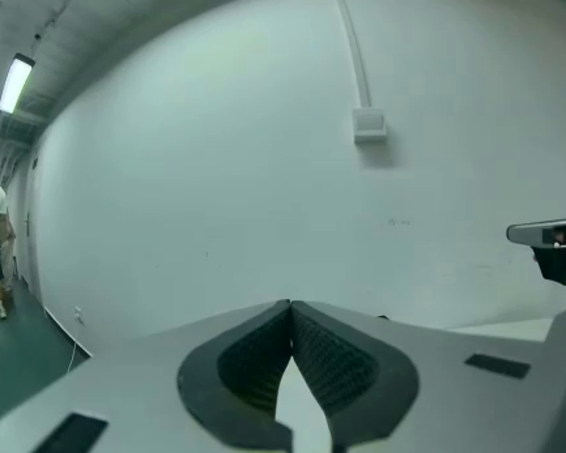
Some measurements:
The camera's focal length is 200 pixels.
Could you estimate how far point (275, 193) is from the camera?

around 56 centimeters

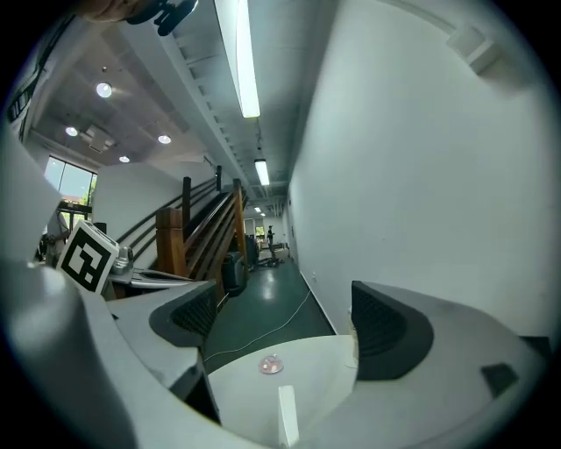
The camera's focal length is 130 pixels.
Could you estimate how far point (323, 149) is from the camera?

around 95 centimeters

